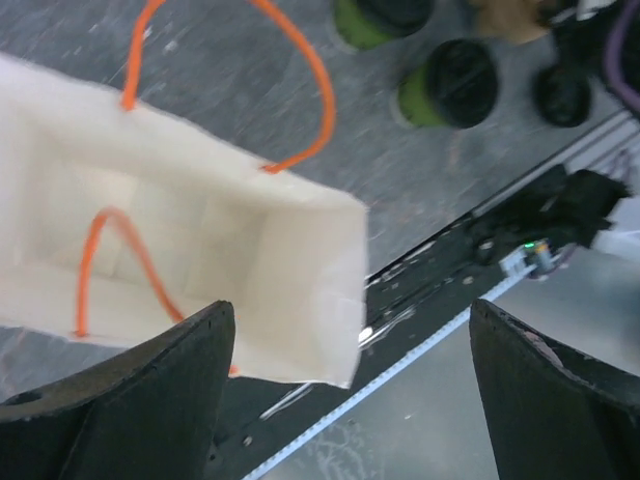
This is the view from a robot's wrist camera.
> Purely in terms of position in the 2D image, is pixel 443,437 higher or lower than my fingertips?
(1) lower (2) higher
1
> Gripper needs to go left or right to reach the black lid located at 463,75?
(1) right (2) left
1
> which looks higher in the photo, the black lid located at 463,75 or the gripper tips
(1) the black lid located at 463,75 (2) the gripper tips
1
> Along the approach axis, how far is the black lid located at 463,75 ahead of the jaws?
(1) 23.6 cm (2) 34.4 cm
2
